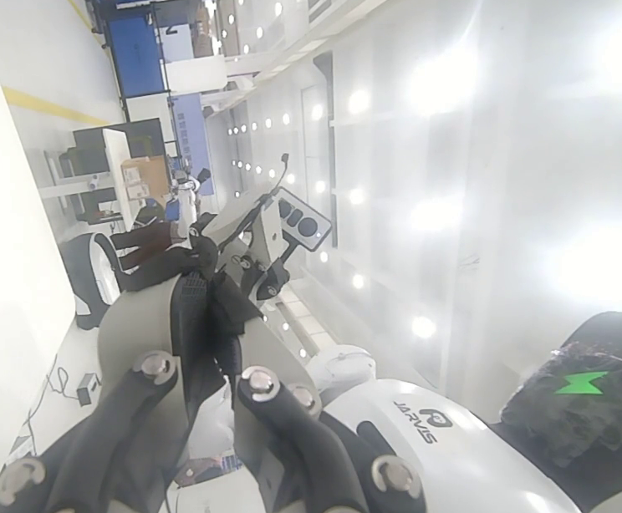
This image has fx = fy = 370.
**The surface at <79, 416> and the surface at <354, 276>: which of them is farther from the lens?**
surface at <354, 276>

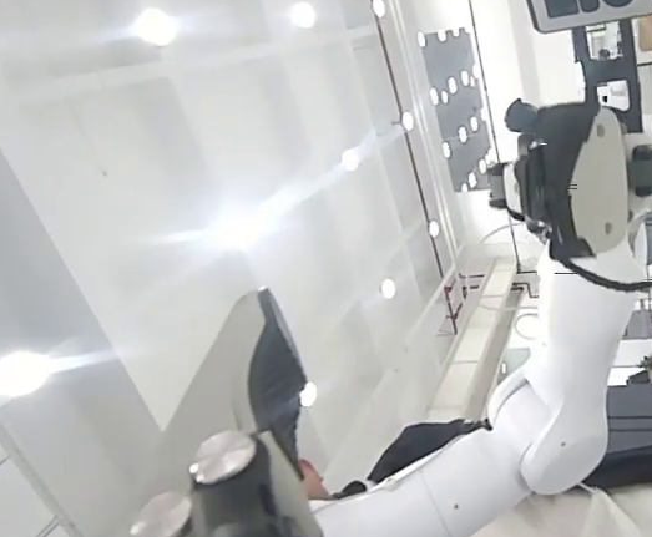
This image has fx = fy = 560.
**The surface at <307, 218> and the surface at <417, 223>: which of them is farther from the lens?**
surface at <417, 223>

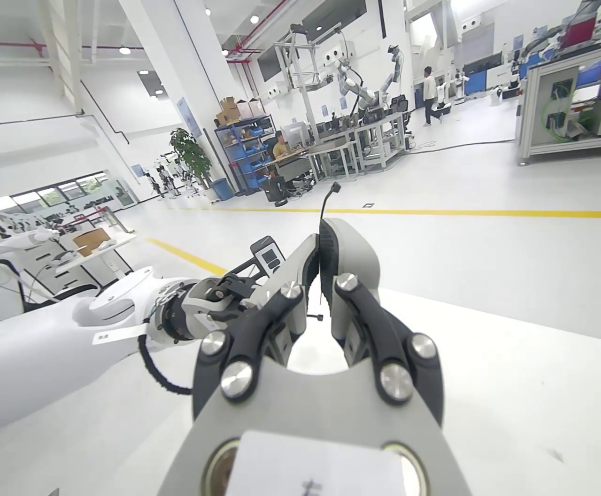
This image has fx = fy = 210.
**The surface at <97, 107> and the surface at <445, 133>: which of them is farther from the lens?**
surface at <97, 107>

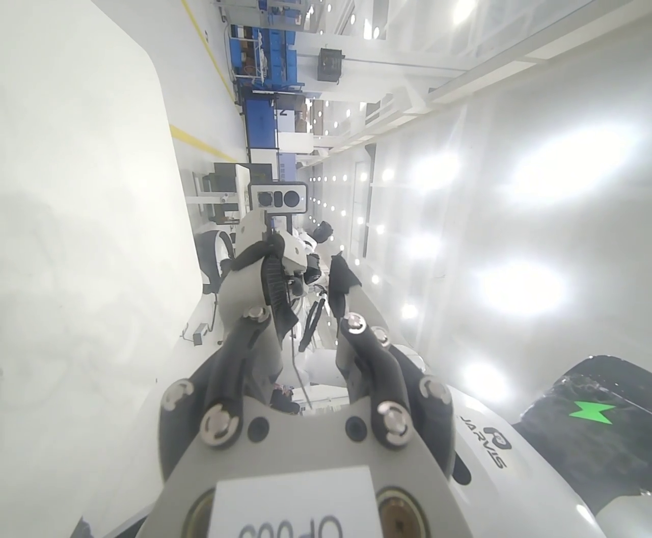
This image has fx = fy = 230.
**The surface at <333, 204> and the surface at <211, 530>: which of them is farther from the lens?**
surface at <333, 204>

